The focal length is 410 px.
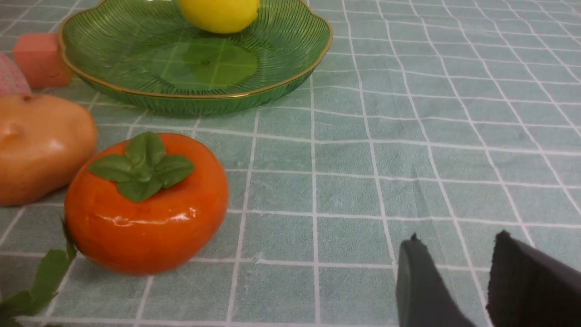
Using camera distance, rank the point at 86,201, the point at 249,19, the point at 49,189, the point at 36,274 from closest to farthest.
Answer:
the point at 86,201 → the point at 36,274 → the point at 49,189 → the point at 249,19

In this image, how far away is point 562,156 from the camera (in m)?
0.347

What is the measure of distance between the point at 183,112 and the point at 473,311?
258 mm

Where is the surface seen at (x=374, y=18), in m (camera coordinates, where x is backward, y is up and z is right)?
(-0.534, 0.197, 0.098)

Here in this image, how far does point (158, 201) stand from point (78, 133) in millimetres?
104

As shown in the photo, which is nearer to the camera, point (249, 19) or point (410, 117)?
point (410, 117)

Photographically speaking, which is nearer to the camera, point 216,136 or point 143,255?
point 143,255

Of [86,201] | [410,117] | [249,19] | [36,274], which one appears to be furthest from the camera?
[249,19]

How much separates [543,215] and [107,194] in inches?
11.26

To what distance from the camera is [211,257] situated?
0.835 ft

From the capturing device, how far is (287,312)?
23.1 centimetres

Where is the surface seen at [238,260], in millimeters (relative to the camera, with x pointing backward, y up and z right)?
(-254, -55, -38)

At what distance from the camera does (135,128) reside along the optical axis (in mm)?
338

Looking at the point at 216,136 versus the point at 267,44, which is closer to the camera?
the point at 216,136

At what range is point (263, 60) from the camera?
17.18 inches

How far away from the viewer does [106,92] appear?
0.340m

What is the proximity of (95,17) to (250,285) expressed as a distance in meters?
0.322

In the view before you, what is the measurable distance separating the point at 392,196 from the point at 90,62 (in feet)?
0.966

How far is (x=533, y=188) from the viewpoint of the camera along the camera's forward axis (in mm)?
316

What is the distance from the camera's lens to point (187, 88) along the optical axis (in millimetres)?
390

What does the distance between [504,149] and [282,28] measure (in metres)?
0.262

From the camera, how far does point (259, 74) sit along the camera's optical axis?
1.365 feet

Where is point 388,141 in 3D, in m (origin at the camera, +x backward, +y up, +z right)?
(-0.349, 0.025, 0.076)
